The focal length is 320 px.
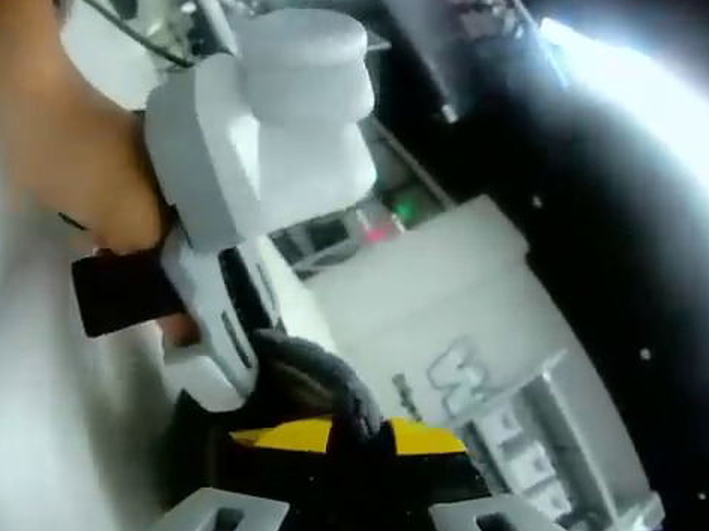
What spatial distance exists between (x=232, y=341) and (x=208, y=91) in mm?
86

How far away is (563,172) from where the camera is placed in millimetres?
2207

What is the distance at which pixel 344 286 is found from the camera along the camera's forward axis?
2.799 meters

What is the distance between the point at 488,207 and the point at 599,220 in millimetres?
1149

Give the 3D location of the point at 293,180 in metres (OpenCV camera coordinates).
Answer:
(-0.018, -0.025, 0.090)

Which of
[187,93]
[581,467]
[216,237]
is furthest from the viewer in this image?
[581,467]

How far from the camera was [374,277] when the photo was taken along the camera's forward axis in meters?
2.796

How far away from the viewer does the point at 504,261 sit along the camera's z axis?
2684 mm

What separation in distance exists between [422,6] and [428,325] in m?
2.513

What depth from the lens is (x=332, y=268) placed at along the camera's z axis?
9.444 ft

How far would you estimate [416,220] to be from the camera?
3.726m

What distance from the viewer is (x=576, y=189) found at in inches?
84.06

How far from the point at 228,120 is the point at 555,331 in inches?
121.86

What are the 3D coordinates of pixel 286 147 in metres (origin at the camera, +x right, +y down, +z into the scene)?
(-0.020, -0.034, 0.086)

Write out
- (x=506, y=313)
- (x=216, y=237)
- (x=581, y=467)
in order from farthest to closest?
(x=506, y=313)
(x=581, y=467)
(x=216, y=237)

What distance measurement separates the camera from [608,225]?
1.923 m

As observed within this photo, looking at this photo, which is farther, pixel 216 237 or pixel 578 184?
pixel 578 184

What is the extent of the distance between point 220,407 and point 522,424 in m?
2.762

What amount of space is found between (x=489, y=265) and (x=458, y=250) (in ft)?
1.048

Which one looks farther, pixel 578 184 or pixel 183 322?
pixel 578 184

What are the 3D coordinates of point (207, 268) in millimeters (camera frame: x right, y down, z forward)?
(-52, 1, 104)

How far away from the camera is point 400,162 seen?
13.678ft

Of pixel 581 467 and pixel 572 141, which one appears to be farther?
pixel 572 141
